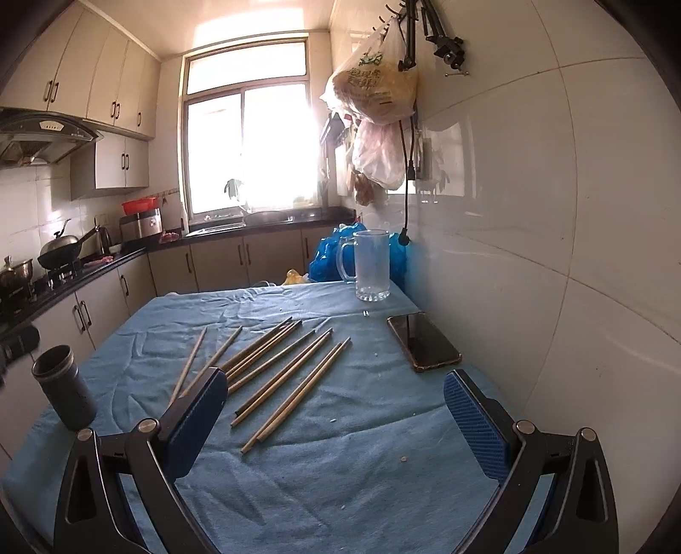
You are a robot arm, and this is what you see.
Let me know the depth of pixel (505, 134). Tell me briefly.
Estimated at 0.30m.

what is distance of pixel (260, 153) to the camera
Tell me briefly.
About 1.89m from the camera.

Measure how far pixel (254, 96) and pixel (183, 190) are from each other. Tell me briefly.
I get 1.03m.

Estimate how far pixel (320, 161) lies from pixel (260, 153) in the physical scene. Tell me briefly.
0.52m or so.

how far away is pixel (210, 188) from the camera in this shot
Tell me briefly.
1.94m from the camera.

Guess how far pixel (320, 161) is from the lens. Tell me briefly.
Roughly 1.85m.

